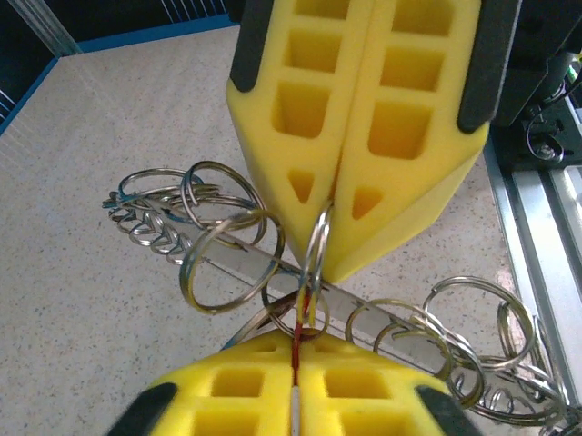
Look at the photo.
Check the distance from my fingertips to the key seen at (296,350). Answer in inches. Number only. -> 0.7
